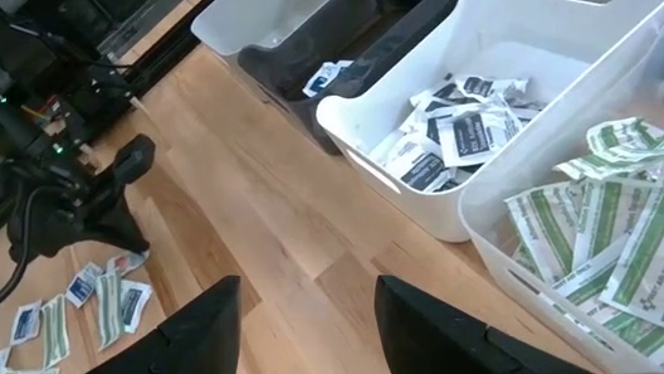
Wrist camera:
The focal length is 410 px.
the green-striped packet at pixel (542, 213) offset left or right (cm; positive means right): 14.6
the green-striped packet at pixel (542, 213) distance to camera (cm): 23.7
